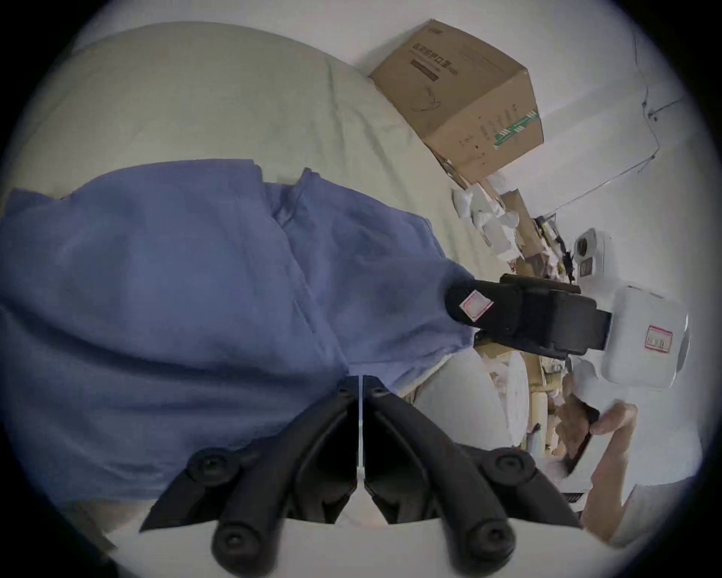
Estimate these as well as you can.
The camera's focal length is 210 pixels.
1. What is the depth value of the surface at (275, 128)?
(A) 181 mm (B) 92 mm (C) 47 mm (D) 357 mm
A
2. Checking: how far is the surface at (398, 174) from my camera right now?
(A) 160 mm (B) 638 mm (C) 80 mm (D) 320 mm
D
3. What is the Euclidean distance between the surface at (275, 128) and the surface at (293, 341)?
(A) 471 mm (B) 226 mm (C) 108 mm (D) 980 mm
B
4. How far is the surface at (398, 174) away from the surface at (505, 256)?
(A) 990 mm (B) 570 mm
B
